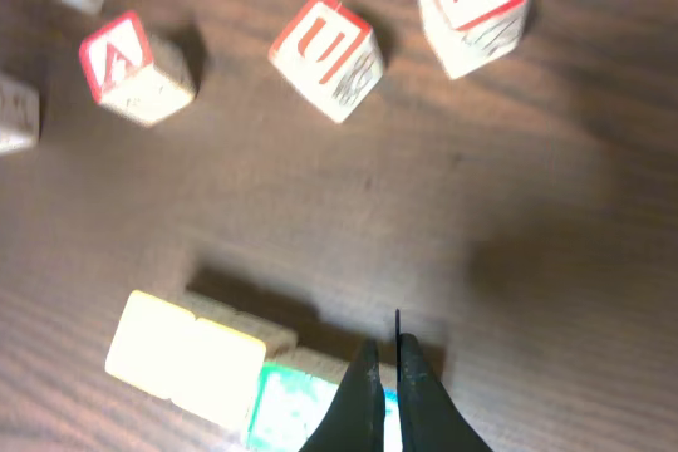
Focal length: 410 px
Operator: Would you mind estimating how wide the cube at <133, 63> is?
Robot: It measures about 0.041 m.
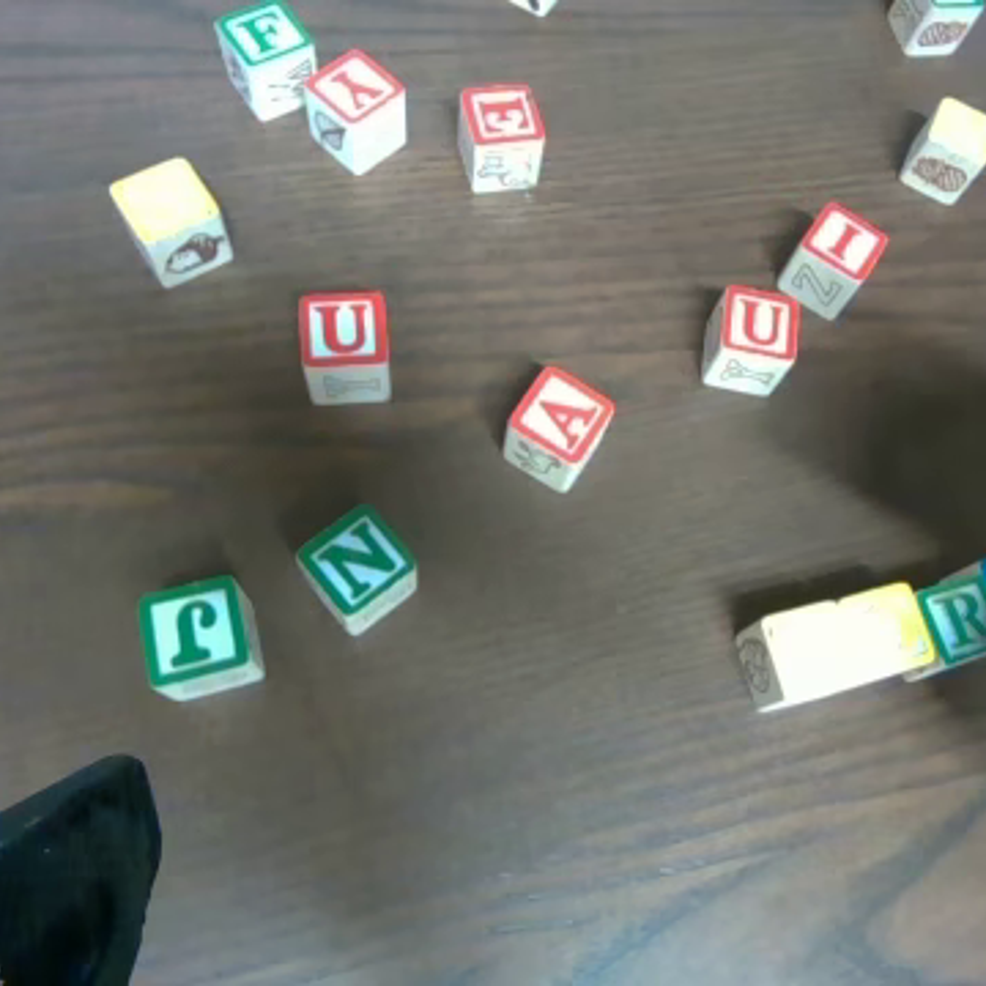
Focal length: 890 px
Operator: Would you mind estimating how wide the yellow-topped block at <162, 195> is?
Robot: It measures about 0.031 m.
